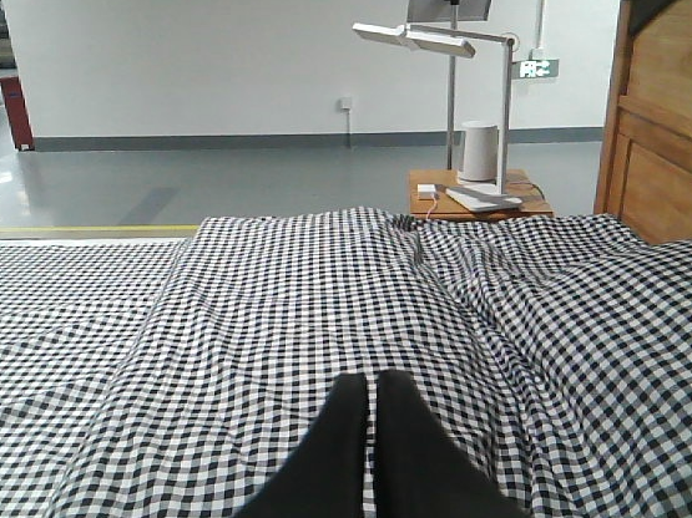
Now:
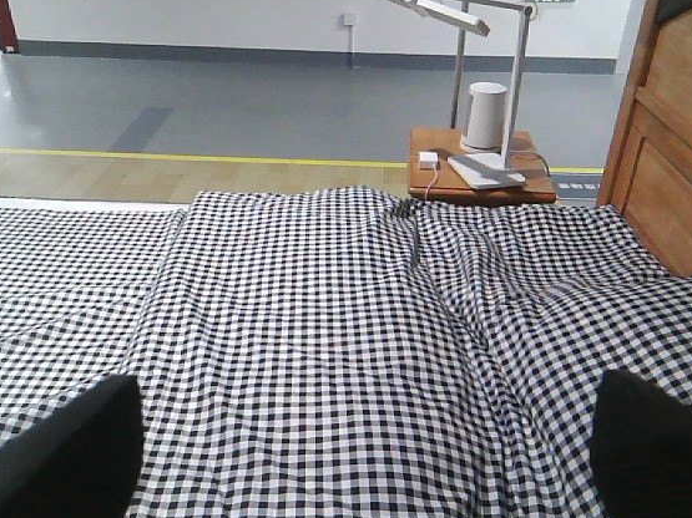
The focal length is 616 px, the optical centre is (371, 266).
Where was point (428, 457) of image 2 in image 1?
[440, 399]
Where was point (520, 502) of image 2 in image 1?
[538, 443]
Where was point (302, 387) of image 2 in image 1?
[310, 351]
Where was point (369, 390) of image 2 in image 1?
[378, 350]
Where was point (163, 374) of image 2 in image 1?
[172, 350]
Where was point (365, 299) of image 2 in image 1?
[371, 284]
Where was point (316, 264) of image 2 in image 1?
[320, 261]
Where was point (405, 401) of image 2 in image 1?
[415, 357]
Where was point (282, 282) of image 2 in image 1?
[288, 277]
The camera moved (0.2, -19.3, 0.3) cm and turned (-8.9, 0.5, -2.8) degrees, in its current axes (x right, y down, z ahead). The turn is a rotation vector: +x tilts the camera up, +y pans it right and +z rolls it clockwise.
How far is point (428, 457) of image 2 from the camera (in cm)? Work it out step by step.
Match in image 1: (440, 399)
Lens distortion: small
Without the rotation = (440, 399) rotated by (8.9, -0.5, 2.8) degrees = (429, 304)
Shift in y = 304 - 457 = -153 px
Pixels from centre = 304 - 266 = 38 px
Depth = (focal length × move down - pixels from centre × move ahead) / shift = (616 × (-19.3) - 38 × 0.3) / (-153) = (-11888.8 - 11.4) / (-153) = -11900.2 / (-153) = 77.8 cm
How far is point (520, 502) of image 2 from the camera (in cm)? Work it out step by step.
Match in image 1: (538, 443)
Lens distortion: small
Without the rotation = (538, 443) rotated by (8.9, -0.5, 2.8) degrees = (521, 350)
Shift in y = 350 - 502 = -152 px
Pixels from centre = 350 - 266 = 84 px
Depth = (focal length × move down - pixels from centre × move ahead) / shift = (616 × (-19.3) - 84 × 0.3) / (-152) = (-11888.8 - 25.2) / (-152) = -11914 / (-152) = 78.4 cm
